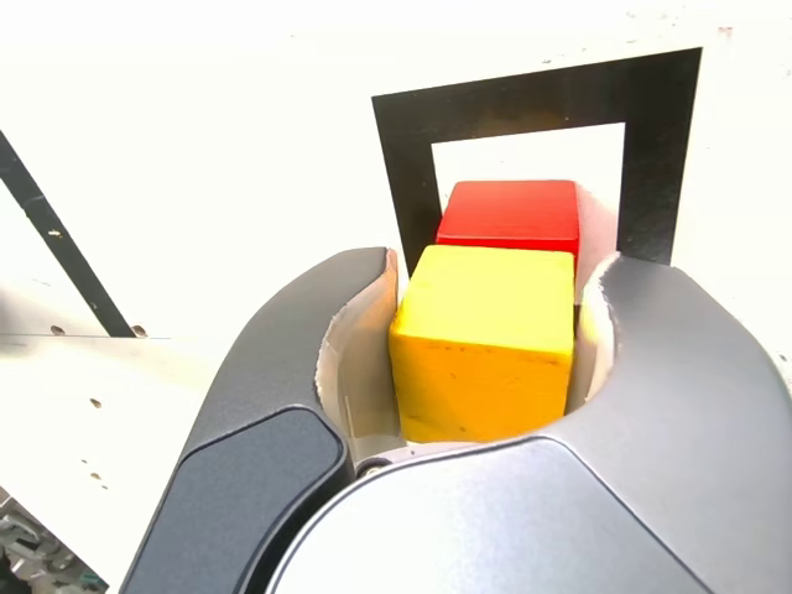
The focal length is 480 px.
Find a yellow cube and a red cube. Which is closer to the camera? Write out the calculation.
Yellow cube: pixel (482, 340), depth ≈ 9.9 cm
Red cube: pixel (510, 213), depth ≈ 14.8 cm
Comparison: 9.9 < 14.8
Closer to the camera: yellow cube
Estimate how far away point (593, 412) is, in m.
0.06
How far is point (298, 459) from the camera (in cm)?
6.6
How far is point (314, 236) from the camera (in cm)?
20.3
